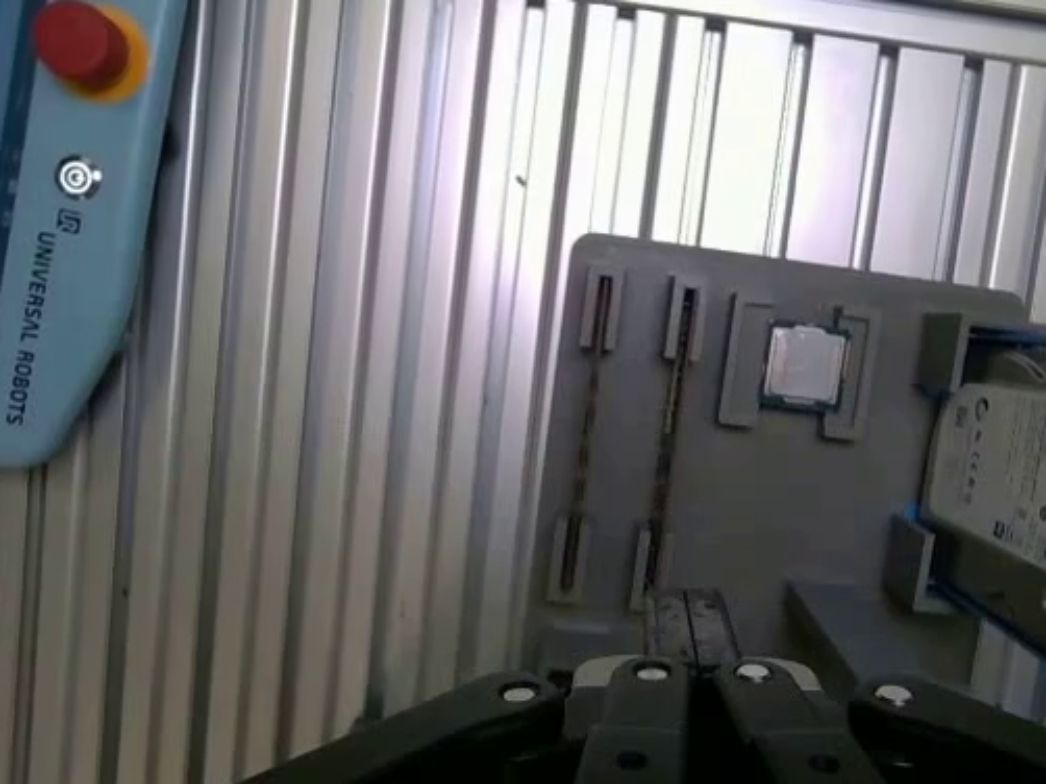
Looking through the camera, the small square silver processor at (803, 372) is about 35.8 cm away.
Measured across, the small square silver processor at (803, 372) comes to 3.3 cm.
